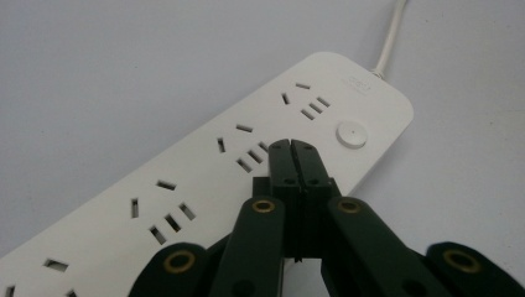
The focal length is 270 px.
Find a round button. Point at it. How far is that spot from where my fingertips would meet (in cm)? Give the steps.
Where the fingertips would meet: pixel (285, 166), depth ≈ 11.4 cm
Round button: pixel (349, 135), depth ≈ 12.5 cm
Forward = object depth - fingertip depth = 12.5 - 11.4 = 1.1 cm
Right of the fingertips ≈ 3.1 cm
Down from the fingertips ≈ -1.4 cm
Straight-line distance = √(forward² + right² + down²) = √(1.1² + 3.1² + (-1.4)²) = 3.6 cm
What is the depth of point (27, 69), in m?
0.175
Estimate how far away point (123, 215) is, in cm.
9.8
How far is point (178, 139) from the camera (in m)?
0.154
